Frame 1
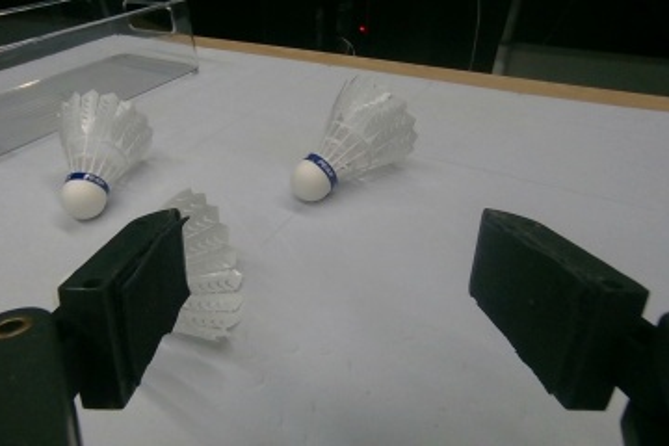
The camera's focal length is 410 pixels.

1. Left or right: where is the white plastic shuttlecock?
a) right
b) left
b)
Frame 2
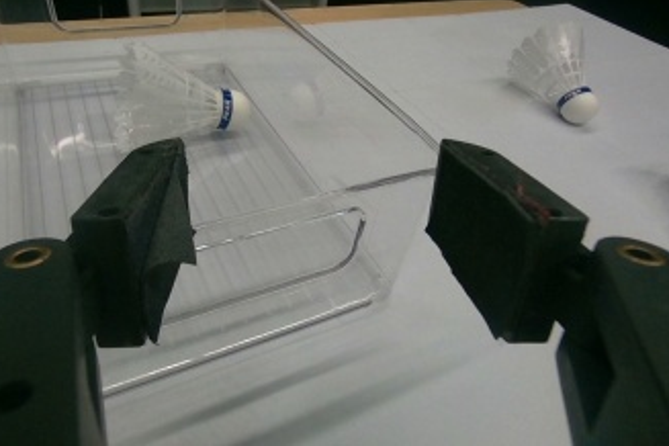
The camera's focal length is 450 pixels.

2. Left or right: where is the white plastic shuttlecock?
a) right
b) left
a)
